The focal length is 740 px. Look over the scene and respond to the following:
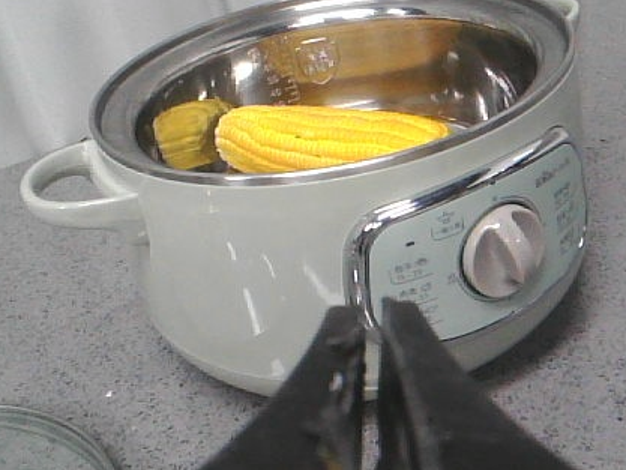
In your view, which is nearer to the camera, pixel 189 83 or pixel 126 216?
pixel 126 216

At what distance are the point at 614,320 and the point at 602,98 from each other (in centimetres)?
27.3

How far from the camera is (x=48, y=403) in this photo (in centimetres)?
41.5

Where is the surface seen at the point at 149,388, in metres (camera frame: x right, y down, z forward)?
(-0.086, 0.081, 0.409)

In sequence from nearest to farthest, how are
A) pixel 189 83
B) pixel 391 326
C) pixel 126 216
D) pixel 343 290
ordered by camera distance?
pixel 391 326 < pixel 343 290 < pixel 126 216 < pixel 189 83

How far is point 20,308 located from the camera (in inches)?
19.45

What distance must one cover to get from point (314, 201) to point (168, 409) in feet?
0.555

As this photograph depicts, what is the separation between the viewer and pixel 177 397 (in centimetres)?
39.9

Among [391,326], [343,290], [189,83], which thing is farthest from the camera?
[189,83]

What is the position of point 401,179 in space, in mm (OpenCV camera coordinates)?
(33, -21, 276)

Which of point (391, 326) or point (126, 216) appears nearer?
point (391, 326)

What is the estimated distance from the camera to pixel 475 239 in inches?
11.17

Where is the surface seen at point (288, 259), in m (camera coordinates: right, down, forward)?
(-0.009, 0.009, 0.293)

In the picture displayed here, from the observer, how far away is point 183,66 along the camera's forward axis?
0.435 m

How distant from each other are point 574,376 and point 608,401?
21mm

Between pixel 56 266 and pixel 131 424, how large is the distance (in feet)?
0.580

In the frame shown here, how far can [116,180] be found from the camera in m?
0.330

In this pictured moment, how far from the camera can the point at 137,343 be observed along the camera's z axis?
44.2 cm

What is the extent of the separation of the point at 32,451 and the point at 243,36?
25.4 centimetres

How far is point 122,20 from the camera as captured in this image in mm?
638

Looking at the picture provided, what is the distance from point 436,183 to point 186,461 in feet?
0.602

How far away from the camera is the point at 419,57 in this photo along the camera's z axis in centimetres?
44.6

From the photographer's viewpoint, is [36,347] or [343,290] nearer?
[343,290]
